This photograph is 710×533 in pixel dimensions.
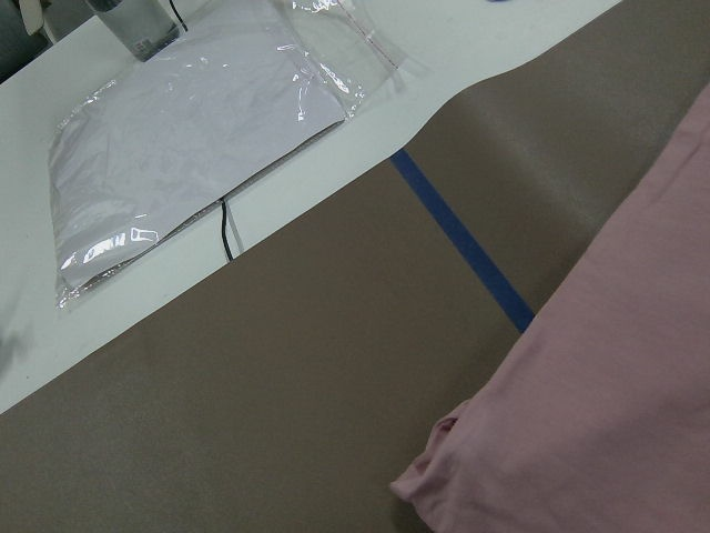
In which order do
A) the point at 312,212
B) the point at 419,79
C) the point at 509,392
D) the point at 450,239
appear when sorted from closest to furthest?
the point at 509,392, the point at 450,239, the point at 312,212, the point at 419,79

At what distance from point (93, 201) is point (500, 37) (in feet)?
1.515

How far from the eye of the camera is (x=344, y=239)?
0.299 m

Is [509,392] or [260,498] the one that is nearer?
[509,392]

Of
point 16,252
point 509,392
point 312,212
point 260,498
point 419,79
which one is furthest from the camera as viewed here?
point 16,252

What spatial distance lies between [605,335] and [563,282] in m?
0.031

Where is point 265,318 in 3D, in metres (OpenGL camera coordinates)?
(-0.051, -0.028, -0.295)

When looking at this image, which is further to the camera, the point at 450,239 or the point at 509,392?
the point at 450,239

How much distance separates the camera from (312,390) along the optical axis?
10.39 inches

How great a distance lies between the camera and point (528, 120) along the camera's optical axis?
288 millimetres

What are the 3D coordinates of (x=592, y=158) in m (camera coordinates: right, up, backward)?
(0.121, 0.057, -0.263)

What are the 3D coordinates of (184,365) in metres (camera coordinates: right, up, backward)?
(-0.100, -0.056, -0.302)

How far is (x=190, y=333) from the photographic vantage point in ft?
1.020

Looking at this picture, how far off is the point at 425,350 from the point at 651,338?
0.318 ft

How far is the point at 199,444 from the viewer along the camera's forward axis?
0.275 metres

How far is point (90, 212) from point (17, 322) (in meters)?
0.138

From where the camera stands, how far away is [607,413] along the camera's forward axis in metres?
0.208

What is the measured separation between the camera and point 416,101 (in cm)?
47.1

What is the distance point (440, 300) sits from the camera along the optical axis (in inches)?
10.18

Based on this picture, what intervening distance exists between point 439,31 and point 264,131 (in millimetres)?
198

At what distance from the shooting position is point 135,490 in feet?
0.906

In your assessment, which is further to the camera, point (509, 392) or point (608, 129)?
point (608, 129)

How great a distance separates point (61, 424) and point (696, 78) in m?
0.407
